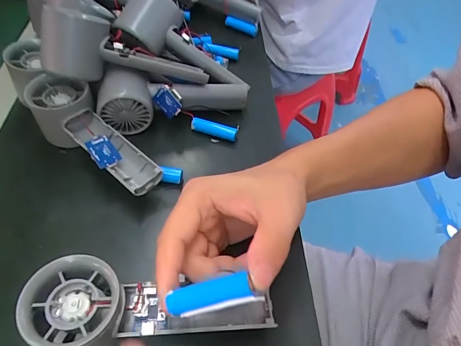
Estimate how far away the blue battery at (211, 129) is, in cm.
37.2
